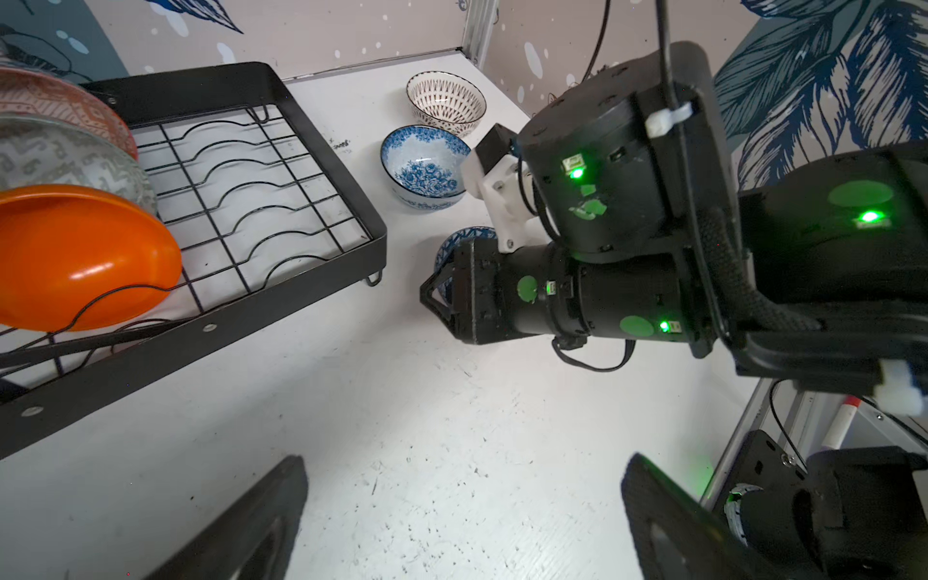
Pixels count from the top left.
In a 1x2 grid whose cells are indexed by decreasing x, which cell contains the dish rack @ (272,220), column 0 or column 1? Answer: column 1
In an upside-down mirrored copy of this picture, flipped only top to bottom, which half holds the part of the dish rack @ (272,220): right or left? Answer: left
